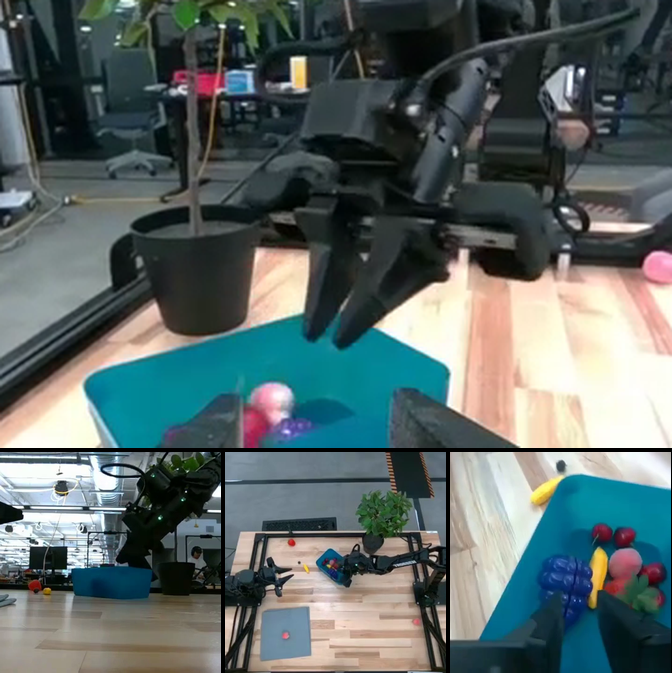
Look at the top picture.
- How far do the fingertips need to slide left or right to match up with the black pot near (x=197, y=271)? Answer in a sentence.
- The lateral shift required before the jaws line up with the black pot near (x=197, y=271) is 64 mm to the left.
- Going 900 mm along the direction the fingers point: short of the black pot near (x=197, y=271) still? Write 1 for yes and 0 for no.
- 0
